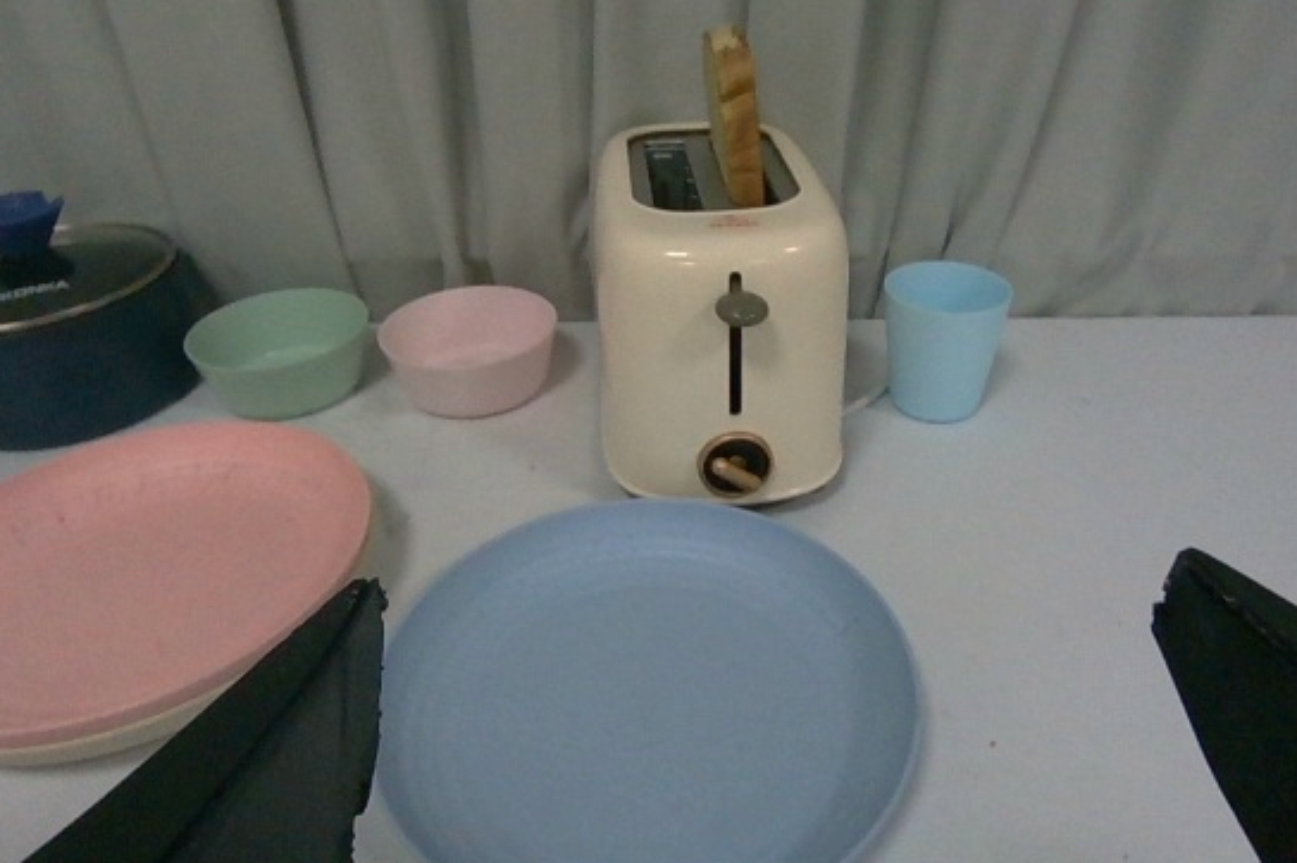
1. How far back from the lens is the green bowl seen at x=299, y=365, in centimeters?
60.6 cm
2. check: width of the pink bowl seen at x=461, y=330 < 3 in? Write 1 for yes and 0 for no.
0
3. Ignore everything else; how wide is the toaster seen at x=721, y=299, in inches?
5.0 in
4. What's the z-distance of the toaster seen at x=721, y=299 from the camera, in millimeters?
449 mm
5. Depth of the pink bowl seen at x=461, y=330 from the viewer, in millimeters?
681 mm
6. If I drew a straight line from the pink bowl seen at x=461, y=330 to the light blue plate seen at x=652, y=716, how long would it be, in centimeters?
35.7 cm
